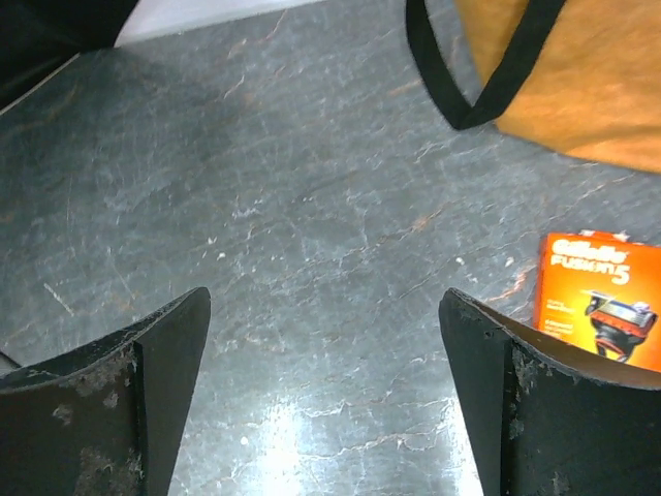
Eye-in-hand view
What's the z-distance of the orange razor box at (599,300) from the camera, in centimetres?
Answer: 35.4 centimetres
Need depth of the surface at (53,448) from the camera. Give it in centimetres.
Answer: 6.5 centimetres
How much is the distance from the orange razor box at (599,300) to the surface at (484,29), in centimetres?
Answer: 25.1 centimetres
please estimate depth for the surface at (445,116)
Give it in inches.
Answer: 18.0 inches
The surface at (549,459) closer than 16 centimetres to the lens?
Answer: yes
